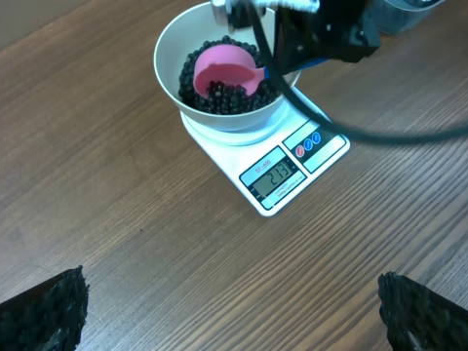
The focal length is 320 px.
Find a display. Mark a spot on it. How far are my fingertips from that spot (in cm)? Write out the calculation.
Where the fingertips would meet: pixel (237, 288), depth ≈ 9.5 cm
Display: pixel (280, 172), depth ≈ 39.1 cm
Ahead = object depth - fingertip depth = 39.1 - 9.5 = 29.6 cm
Right of the fingertips ≈ 4.9 cm
Down from the fingertips ≈ -3.9 cm
Distance = sqrt(ahead^2 + right^2 + down^2) = sqrt(29.6^2 + 4.9^2 + (-3.9)^2) = 30.3 cm
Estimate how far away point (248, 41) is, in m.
0.414
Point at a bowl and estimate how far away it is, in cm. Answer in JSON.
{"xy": [193, 28], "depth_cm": 38.8}
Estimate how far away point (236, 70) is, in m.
0.362
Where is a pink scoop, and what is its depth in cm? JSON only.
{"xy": [225, 63], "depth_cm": 35.3}
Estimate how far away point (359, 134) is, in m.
0.417
